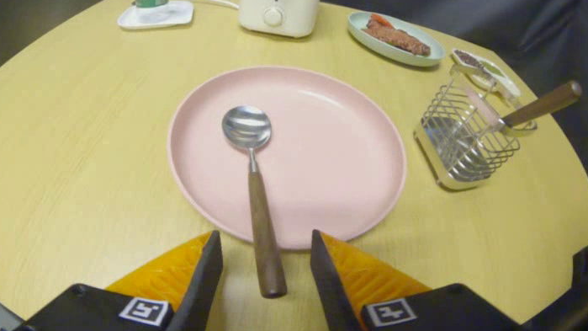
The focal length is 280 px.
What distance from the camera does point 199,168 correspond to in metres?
0.21

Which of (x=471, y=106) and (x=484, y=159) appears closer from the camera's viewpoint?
(x=484, y=159)

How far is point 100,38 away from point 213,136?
32.2 cm

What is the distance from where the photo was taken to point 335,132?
26.9 cm

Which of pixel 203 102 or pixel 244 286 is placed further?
pixel 203 102

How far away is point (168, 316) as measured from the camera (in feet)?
0.23

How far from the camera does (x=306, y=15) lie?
356 millimetres

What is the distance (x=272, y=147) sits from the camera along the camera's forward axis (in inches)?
9.56

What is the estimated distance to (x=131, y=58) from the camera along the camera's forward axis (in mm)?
298

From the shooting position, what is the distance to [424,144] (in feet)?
0.91

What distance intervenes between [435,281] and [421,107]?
26.5cm

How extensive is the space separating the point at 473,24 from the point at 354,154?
30.76 inches

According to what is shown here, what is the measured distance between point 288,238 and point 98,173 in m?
0.17

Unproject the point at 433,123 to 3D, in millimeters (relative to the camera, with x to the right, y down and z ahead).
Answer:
(151, -47, 266)

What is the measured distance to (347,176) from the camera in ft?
0.78

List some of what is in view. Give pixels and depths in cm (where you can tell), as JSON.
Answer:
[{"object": "pink plate", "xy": [338, 151], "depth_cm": 25.4}, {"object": "spoon", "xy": [254, 176], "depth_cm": 19.3}, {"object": "condiment dish", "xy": [485, 69]}, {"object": "green dish", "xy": [395, 39], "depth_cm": 40.6}, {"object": "wire cutlery holder", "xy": [467, 138]}]

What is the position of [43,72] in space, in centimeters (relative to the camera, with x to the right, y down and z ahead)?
(-35.5, -13.3, 24.5)
